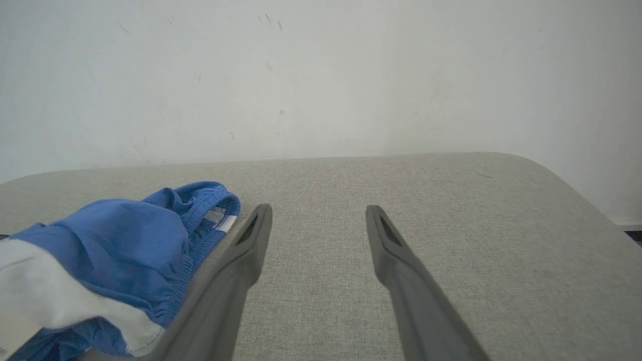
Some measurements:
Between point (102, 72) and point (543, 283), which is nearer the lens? Point (543, 283).
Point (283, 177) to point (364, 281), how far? 204mm.
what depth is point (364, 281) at 210mm.
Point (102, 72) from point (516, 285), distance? 757mm.
